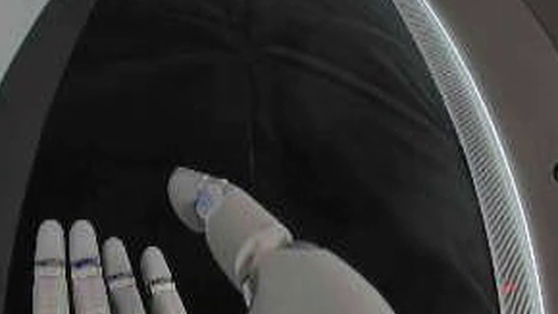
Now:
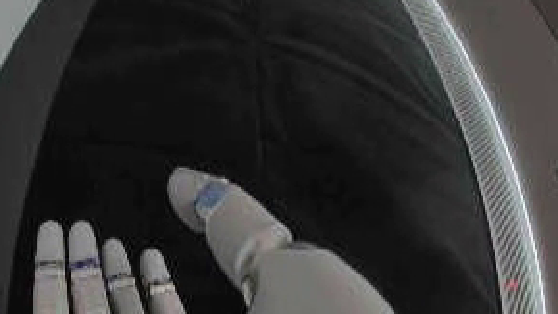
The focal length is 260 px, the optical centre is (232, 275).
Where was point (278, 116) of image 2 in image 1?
[271, 125]
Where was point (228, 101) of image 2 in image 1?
[222, 111]
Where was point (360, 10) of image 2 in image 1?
[354, 17]
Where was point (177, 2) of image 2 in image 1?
[172, 14]
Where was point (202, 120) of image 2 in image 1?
[197, 130]
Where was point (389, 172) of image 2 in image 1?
[384, 177]
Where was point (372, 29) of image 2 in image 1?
[366, 35]
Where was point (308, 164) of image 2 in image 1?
[302, 172]
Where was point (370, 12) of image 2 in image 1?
[364, 18]
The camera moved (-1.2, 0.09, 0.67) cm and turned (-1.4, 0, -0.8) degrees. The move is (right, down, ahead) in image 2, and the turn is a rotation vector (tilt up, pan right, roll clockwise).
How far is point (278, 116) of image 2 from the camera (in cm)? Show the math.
In image 1: (271, 125)
Lens distortion: too large to triangulate
Depth ≈ 72.7 cm
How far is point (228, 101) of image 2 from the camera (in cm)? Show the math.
In image 1: (222, 111)
Lens distortion: too large to triangulate
Depth ≈ 68.9 cm
